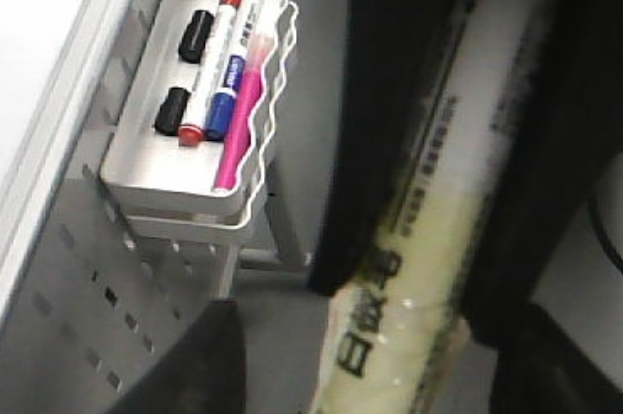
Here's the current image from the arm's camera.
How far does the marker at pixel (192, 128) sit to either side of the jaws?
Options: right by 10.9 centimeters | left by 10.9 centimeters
left by 10.9 centimeters
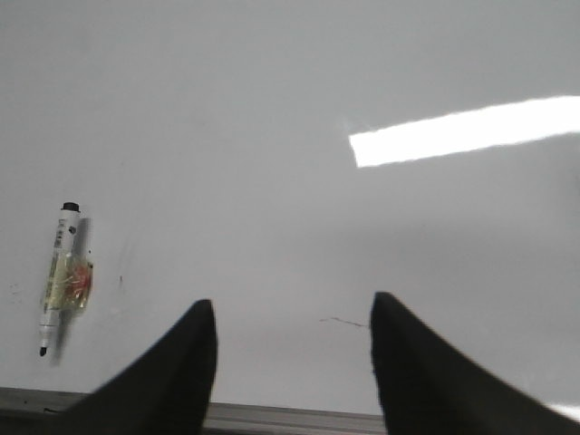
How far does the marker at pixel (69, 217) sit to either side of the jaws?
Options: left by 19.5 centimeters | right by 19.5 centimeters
left by 19.5 centimeters
